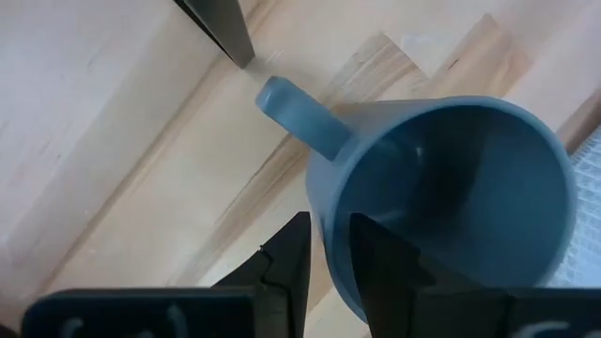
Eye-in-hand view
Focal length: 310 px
Are you pointing at the grey-blue mug closely enough that the miss is under 5 cm?
Answer: nope
Do the fingers need to come up or go down in the wrist cam's view to aim at the handle?
Answer: up
Say whether the arm needs to shift left or right to align with the handle.
Answer: left
what's the forward distance to the grey-blue mug from the fingertips along the gripper's axis
Answer: approx. 5 cm
